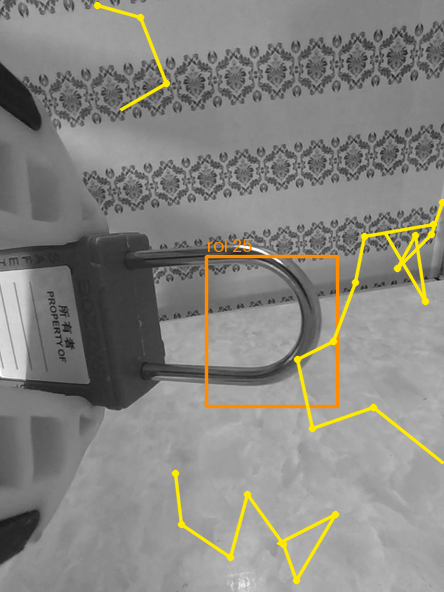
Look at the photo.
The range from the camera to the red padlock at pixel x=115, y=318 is 0.08 meters.
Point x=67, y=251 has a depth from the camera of 0.08 meters.
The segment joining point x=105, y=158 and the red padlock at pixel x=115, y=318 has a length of 0.55 meters.
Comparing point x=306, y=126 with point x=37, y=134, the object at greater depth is point x=306, y=126.
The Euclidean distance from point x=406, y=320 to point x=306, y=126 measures 0.33 meters.
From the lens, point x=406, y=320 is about 0.51 meters away.
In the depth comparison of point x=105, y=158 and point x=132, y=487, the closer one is point x=132, y=487.
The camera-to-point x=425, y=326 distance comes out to 0.49 meters.
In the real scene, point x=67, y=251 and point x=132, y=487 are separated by 0.31 meters, point to point.
